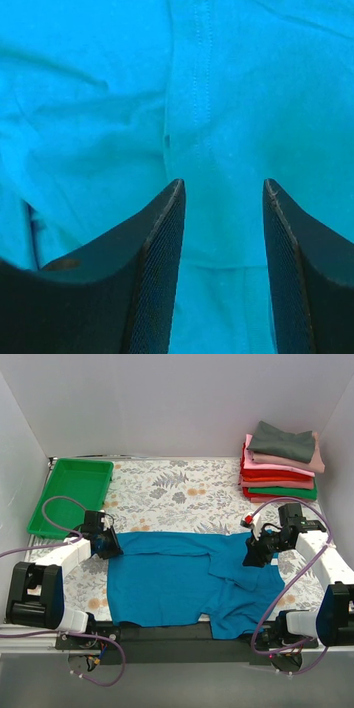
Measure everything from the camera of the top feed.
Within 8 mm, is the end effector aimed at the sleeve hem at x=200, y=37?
no
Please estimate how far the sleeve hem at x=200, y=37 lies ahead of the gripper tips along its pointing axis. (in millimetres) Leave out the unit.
106
